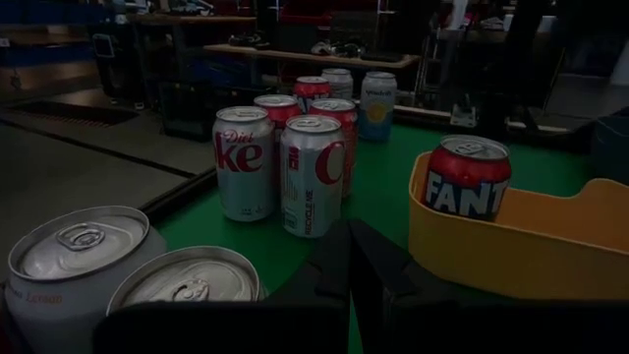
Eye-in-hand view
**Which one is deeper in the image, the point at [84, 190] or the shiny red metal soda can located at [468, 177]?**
the point at [84, 190]

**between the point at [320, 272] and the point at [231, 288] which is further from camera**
the point at [231, 288]

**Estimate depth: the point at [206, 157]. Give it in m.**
2.774 meters

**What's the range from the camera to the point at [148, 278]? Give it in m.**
0.129 meters

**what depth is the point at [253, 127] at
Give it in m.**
0.324 meters

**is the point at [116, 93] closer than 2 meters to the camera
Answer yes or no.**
no

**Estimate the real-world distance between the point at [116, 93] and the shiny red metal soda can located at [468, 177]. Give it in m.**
4.697 meters

